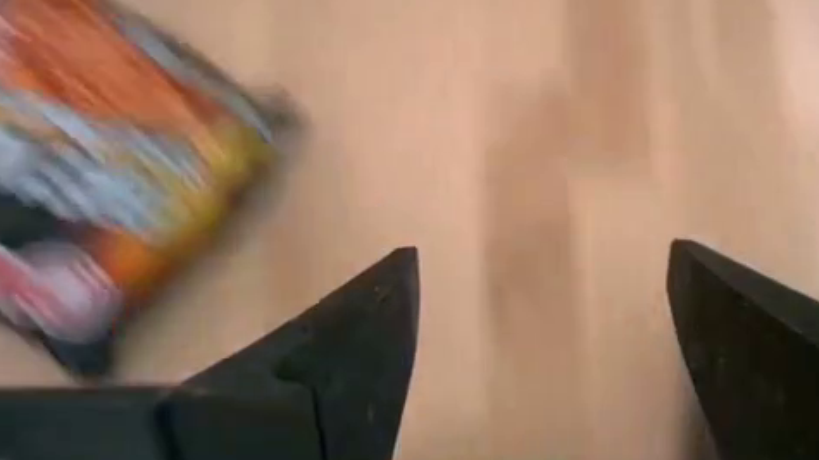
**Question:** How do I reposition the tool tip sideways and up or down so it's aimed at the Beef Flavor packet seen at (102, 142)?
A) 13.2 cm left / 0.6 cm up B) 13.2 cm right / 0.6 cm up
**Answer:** A)

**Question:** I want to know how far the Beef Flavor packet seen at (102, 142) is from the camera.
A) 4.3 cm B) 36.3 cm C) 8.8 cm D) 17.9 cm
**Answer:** D)

